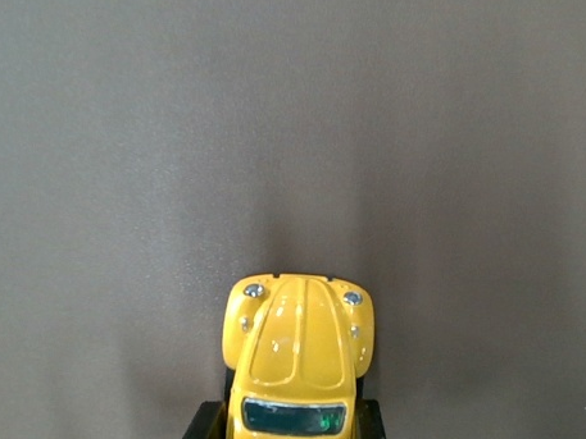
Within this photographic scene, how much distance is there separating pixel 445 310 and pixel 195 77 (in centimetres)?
11.2

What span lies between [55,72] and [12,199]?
0.140ft

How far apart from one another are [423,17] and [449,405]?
0.426 feet

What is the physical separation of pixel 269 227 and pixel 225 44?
61 mm

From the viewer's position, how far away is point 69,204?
0.162m

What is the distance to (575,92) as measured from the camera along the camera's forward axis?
6.42 inches

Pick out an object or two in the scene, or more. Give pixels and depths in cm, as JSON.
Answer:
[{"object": "yellow beetle car", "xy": [294, 419], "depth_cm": 13.4}]

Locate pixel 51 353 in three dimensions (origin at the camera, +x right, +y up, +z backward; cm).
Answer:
(-7.8, -4.4, -16.2)

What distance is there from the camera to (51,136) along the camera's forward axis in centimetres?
16.3

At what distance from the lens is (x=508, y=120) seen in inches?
6.42

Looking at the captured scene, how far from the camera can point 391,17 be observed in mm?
163

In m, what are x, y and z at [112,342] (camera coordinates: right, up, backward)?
(-0.058, -0.040, -0.162)

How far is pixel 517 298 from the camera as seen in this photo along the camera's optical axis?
0.536ft

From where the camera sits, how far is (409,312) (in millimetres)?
164

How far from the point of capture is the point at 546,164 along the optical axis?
163 mm
